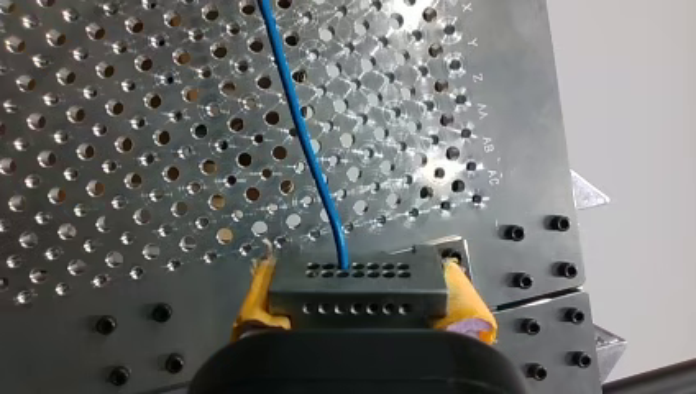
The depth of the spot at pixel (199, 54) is 26.8 cm.
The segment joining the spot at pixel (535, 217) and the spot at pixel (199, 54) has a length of 21.8 cm.
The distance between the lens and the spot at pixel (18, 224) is 26.4 cm.
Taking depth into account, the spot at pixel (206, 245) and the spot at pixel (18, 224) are 9.7 cm apart.
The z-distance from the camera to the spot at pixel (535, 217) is 30.5 cm.
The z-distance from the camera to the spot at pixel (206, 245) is 27.9 cm.
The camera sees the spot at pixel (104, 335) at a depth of 27.6 cm.
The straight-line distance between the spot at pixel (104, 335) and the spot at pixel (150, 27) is 17.0 cm.
